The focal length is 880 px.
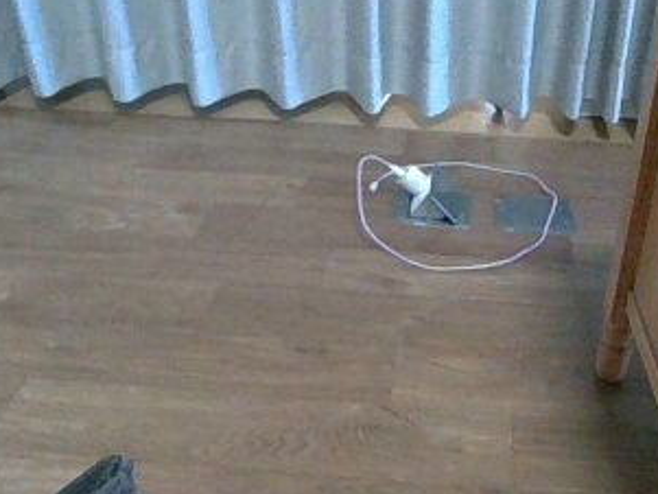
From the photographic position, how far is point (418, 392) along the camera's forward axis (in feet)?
3.220

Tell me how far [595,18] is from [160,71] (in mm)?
813

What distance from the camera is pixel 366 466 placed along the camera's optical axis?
2.873ft

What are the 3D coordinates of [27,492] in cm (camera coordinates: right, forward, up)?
(-29.1, 85.6, -24.0)

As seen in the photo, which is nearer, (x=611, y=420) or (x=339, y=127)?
(x=611, y=420)

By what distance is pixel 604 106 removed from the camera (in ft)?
5.453

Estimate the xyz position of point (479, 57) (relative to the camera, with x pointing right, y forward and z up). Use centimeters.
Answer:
(28.6, 165.0, 35.3)

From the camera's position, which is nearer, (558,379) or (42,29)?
(558,379)

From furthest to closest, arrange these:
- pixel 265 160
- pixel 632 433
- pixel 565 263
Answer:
1. pixel 265 160
2. pixel 565 263
3. pixel 632 433

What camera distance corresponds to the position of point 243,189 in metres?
1.446

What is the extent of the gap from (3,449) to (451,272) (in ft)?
2.012

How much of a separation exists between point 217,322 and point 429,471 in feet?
1.193

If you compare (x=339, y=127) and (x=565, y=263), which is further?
(x=339, y=127)

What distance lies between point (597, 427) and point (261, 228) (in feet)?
2.002

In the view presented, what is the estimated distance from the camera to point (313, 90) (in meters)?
1.720

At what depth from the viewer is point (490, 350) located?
3.440 feet

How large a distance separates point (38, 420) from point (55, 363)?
10.1 centimetres

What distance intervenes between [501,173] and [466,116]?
0.272 meters

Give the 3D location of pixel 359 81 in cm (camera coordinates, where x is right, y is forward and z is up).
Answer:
(6.2, 168.6, 31.0)

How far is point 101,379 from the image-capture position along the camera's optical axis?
101.2cm

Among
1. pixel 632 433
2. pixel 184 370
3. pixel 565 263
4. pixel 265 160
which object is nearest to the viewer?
pixel 632 433

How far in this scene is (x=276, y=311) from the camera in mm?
1130

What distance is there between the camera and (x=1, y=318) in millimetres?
1119
